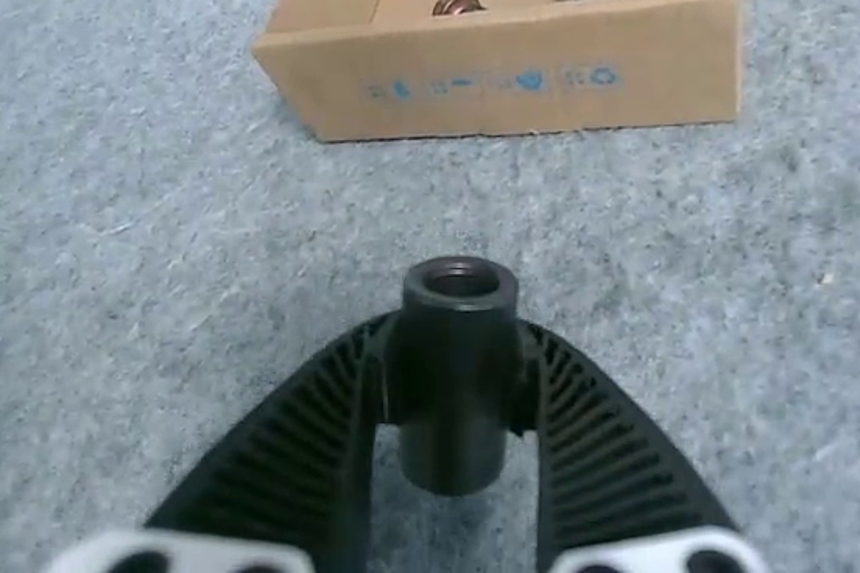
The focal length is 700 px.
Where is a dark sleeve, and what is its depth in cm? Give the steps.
Pixel: (461, 374)
Opposite edges: (382, 380), (526, 371)
Apparent span = √((526 - 382)² + (380 - 371)²) = 144 px
Actual span ≈ 2.4 cm
Depth = focal length × actual span / apparent span = 700 × 2.4 / 144 = 11.7 cm
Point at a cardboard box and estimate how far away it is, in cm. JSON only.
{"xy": [507, 81], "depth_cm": 22.1}
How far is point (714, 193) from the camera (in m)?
0.206
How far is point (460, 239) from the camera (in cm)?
22.7
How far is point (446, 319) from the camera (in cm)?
11.0
